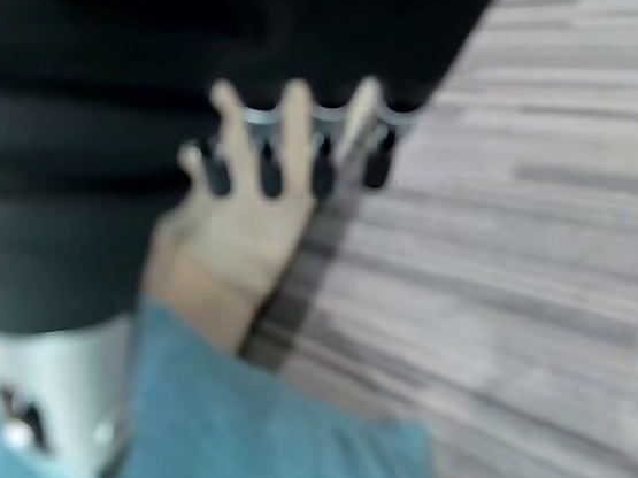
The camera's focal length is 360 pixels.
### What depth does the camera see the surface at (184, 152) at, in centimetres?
That's 8.5 cm.

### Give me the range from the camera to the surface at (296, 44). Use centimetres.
Estimated at 6.7 cm.

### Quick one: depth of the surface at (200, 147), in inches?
4.7 in from the camera.

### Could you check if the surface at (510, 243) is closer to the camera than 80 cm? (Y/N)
Y

